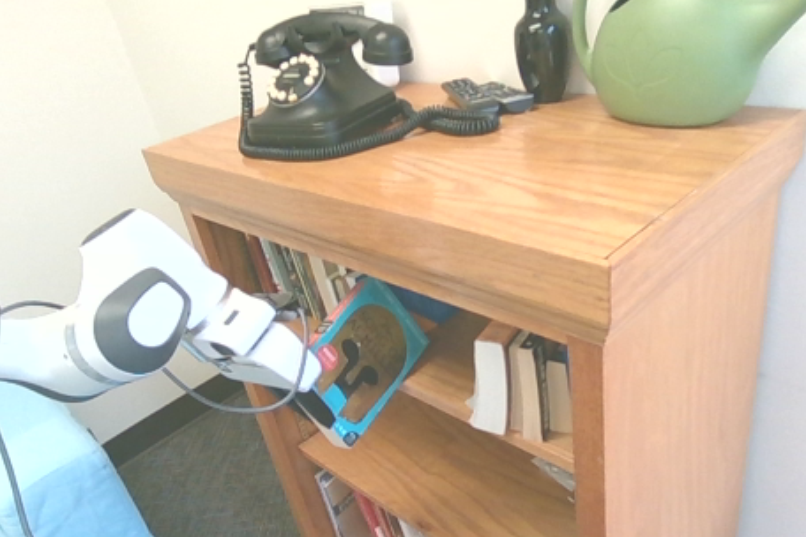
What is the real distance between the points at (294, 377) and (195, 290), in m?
0.138
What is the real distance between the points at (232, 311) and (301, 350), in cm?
8.6
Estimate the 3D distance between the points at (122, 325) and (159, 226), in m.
0.126
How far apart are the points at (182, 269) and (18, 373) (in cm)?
18.6
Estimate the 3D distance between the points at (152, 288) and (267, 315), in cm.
11.9
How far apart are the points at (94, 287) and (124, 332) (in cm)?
6.2
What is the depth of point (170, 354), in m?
0.679
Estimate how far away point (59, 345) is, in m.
0.672
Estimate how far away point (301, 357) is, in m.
0.752
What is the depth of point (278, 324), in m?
0.749
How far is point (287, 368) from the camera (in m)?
0.742
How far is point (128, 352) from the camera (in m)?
0.645
